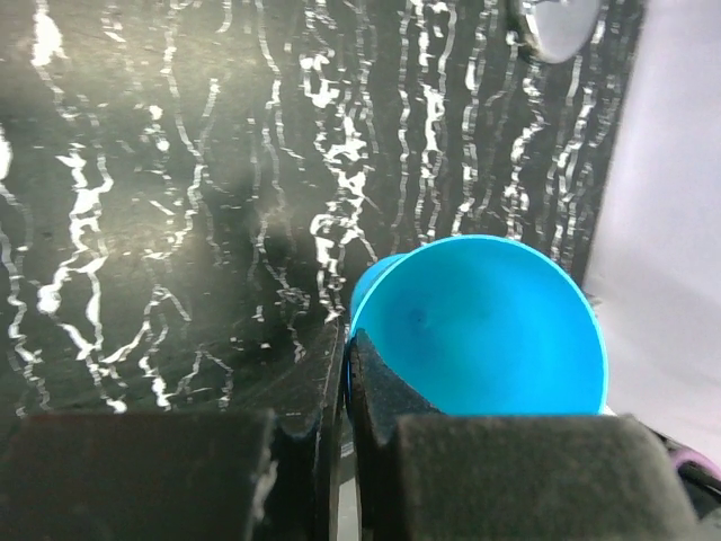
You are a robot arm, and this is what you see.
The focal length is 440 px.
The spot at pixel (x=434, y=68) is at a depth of 16.7 inches.
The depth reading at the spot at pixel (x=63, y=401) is 12.8 inches.
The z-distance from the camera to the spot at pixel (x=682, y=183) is 25.4 inches.
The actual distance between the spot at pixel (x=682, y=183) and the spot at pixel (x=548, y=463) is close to 31.1 inches.
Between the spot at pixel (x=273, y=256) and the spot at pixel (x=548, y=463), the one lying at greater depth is the spot at pixel (x=273, y=256).
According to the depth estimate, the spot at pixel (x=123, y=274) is 12.6 inches from the camera.
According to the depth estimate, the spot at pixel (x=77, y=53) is 10.4 inches from the camera.
